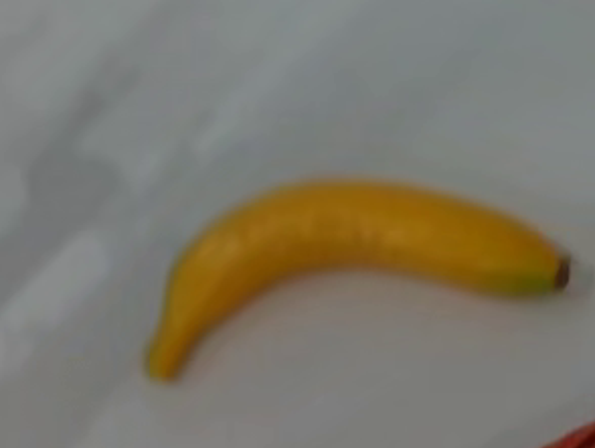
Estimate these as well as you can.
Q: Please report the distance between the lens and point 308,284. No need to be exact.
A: Roughly 53 cm.
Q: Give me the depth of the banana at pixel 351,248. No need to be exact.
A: It's about 51 cm away.
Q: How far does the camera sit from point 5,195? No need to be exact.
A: About 65 cm from the camera.
